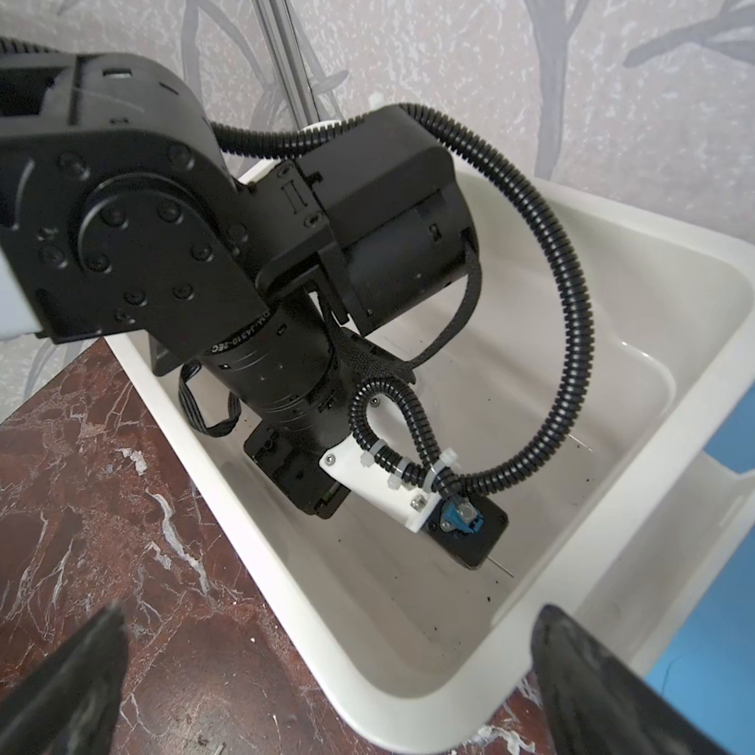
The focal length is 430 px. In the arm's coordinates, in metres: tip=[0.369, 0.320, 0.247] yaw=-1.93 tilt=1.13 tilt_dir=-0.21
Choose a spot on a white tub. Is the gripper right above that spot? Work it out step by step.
White tub: pixel (669, 538)
Going straight down, the gripper lands at: (384, 658)
Error right in the picture ≈ 0.108 m
Error up in the picture ≈ 0.032 m
Picture right, in the arm's axes = (cos(yaw), sin(yaw)) = (cos(-1.93), sin(-1.93)) = (-0.352, -0.936)
Picture up, in the arm's axes = (-sin(yaw), cos(yaw)) = (0.936, -0.352)
Move = error right × picture right + error up × picture up = 0.108 × (-0.352, -0.936) + 0.032 × (0.936, -0.352) = (-0.008, -0.112) m
Target = tip + move = (0.369, 0.320) + (-0.008, -0.112) = (0.361, 0.208) m
Distance to move = √((-0.008)² + (-0.112)²) = 0.112 m
Lined up (within 0.02 m)? 0.112 ≥ 0.02, so no
